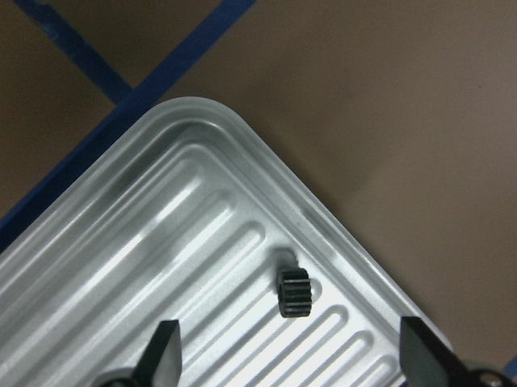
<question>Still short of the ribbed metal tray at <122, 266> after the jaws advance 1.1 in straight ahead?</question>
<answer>no</answer>
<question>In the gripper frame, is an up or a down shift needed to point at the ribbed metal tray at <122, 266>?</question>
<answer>up</answer>
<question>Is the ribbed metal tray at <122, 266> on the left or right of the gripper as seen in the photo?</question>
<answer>left</answer>
